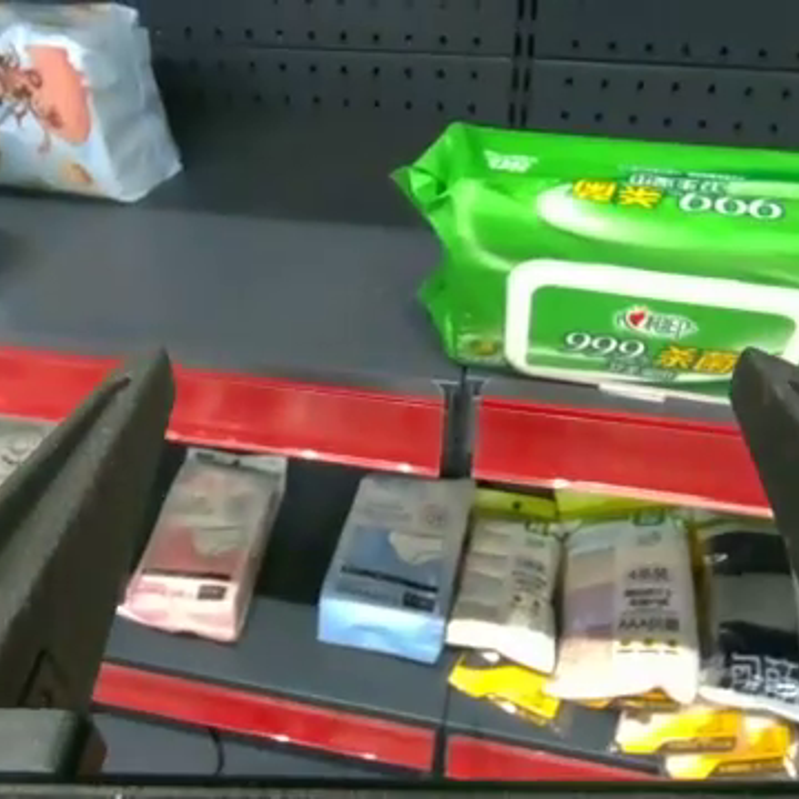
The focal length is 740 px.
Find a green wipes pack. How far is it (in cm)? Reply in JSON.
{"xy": [649, 256], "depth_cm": 26.7}
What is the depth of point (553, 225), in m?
0.271
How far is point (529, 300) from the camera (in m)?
0.294
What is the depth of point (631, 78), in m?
0.511
